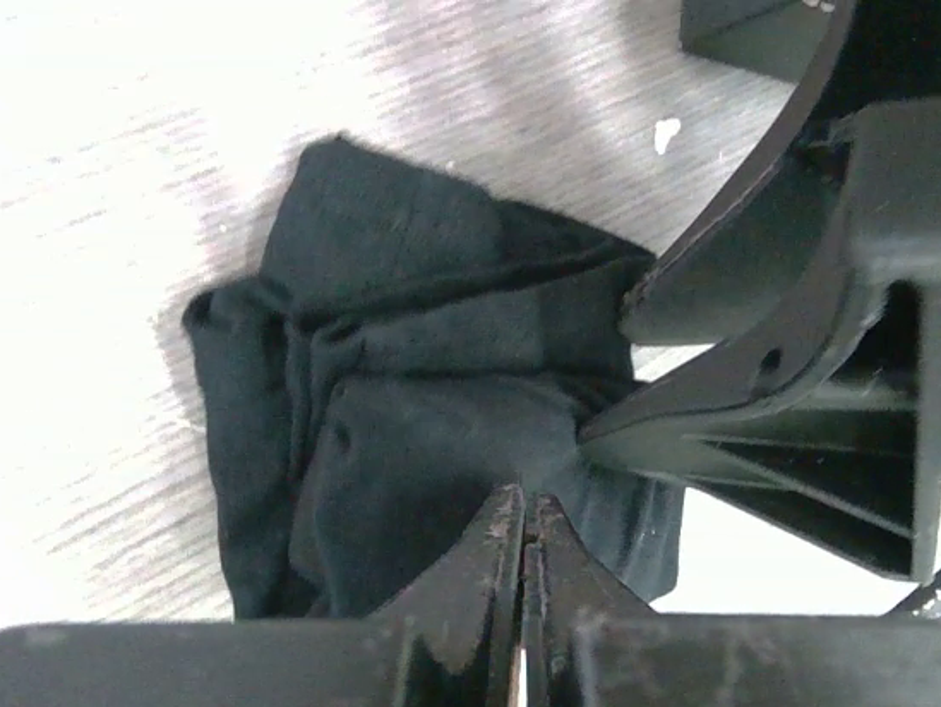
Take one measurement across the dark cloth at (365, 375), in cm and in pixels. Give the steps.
Physical span: about 10.2 cm
Edge pixels: (201, 386), (629, 360)
Apparent span = sqrt((629 - 201)^2 + (386 - 360)^2) = 429 px
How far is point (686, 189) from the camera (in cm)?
20.7
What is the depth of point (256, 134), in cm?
15.7
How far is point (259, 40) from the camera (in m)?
0.155
